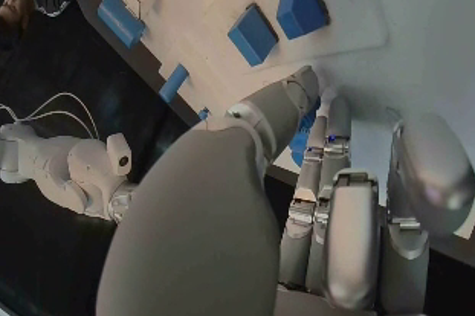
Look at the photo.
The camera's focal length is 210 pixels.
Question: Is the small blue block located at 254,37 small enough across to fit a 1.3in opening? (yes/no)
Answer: yes

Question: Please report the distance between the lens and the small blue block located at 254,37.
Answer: 4.0in

